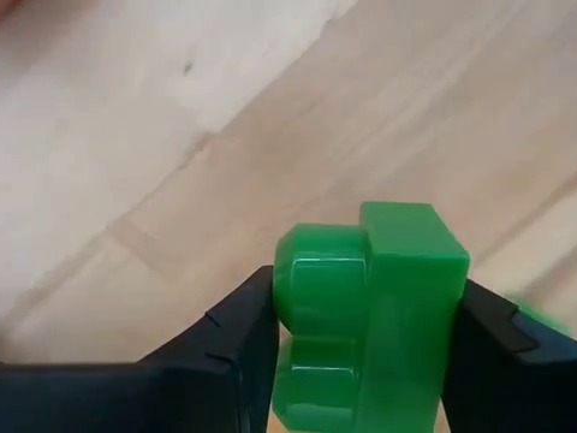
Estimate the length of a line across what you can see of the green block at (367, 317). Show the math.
Physical size ≈ 3.6 cm
Edges: (279, 316), (452, 318)
Size in the image = √((452 − 279)² + (318 − 316)²) = 173 px
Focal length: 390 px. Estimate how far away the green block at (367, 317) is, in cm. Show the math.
Depth = focal length × physical size / size in the image = 390 × 3.6 / 173 = 8.1 cm
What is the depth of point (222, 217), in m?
0.247
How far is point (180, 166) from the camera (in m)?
0.235
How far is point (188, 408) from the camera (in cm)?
4.0
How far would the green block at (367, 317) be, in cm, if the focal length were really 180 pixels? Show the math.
Depth = focal length × physical size / size in the image = 180 × 3.6 / 173 = 3.7 cm
